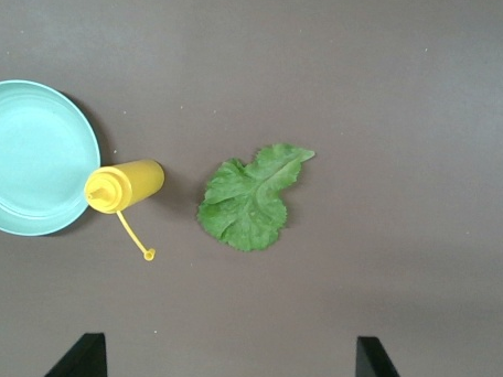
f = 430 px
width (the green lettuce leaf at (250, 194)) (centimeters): 9.8
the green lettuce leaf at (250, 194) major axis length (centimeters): 14.1
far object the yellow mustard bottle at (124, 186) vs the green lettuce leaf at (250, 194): green lettuce leaf
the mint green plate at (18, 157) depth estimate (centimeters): 55.8
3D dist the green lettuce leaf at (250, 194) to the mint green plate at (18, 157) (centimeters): 31.1
